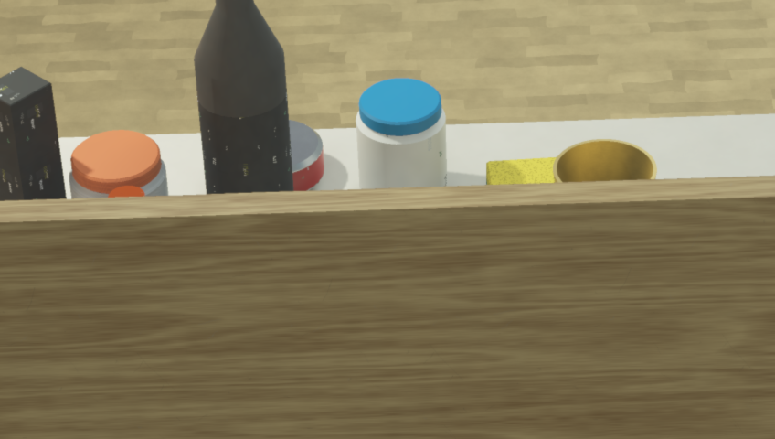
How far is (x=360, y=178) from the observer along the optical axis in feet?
7.74

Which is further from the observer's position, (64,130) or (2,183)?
(64,130)

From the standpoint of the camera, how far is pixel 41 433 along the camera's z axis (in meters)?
1.57

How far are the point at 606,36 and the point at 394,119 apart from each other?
174.4 centimetres

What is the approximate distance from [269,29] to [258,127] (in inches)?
3.27

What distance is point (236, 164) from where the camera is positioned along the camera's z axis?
2.25 m

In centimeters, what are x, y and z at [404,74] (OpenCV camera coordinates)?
(2.5, -21.5, 393.6)

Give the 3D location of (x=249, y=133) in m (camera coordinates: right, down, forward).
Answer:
(-0.116, -0.073, 2.231)

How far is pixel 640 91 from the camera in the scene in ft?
12.73

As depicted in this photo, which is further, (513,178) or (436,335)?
(513,178)

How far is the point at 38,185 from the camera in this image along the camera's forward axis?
7.321ft

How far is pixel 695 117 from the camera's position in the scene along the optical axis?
2.46 m

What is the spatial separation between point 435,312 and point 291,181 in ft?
2.61

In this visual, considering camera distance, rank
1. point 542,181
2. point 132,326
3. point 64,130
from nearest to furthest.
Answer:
point 132,326
point 542,181
point 64,130

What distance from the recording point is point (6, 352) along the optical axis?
152.9 cm

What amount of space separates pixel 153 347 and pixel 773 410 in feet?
1.20

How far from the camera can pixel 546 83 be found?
3.90 meters
